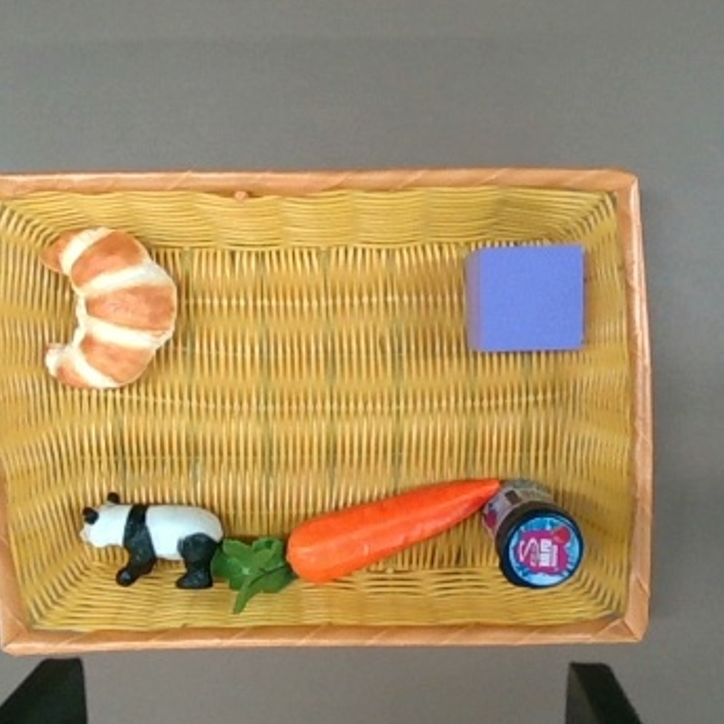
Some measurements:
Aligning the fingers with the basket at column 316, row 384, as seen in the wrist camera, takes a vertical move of 41 mm up.
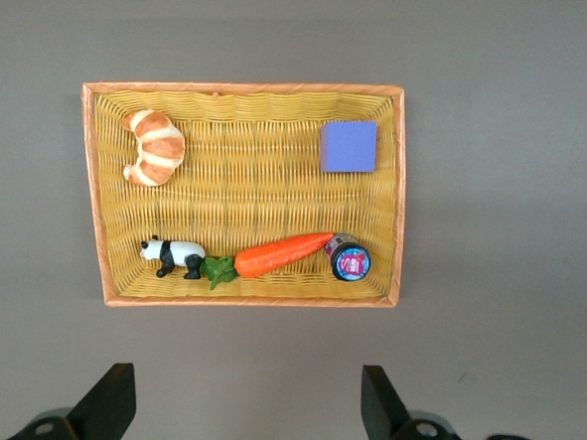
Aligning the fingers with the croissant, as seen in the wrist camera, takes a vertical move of 164 mm up.
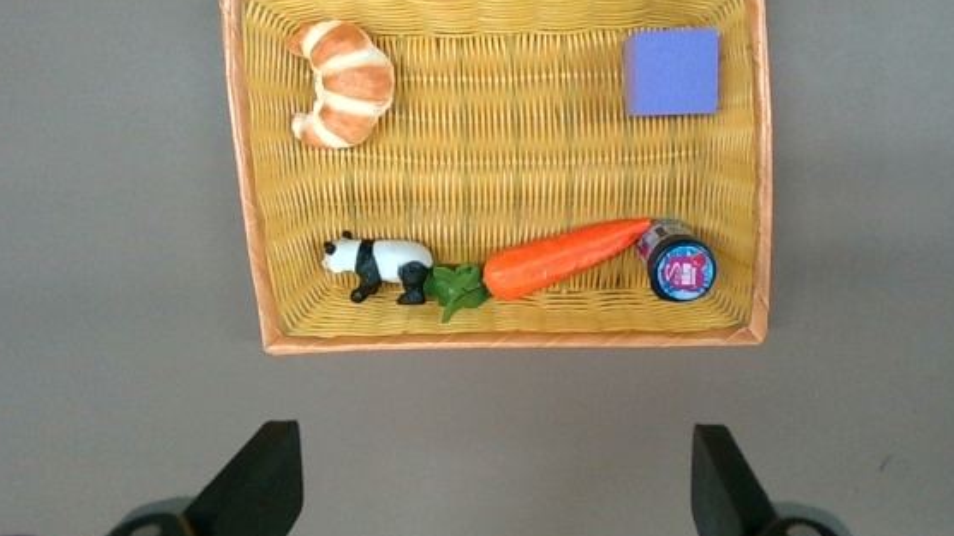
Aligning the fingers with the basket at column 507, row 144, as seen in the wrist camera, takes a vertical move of 84 mm up.
